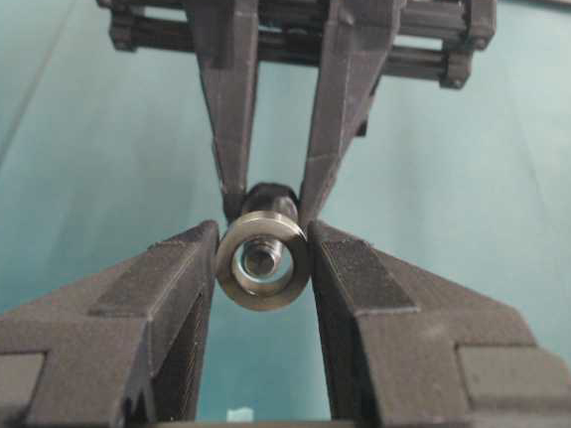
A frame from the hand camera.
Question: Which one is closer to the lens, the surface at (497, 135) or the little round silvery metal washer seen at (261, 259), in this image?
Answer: The little round silvery metal washer seen at (261, 259).

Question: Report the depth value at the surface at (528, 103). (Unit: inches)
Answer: 16.8 in.

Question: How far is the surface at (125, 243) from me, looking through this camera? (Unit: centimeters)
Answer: 30.6 cm.

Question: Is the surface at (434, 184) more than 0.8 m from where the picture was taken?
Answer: No.

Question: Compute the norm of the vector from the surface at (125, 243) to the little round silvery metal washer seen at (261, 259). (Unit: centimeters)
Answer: 16.6 cm.

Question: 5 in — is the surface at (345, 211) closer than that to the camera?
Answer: No.

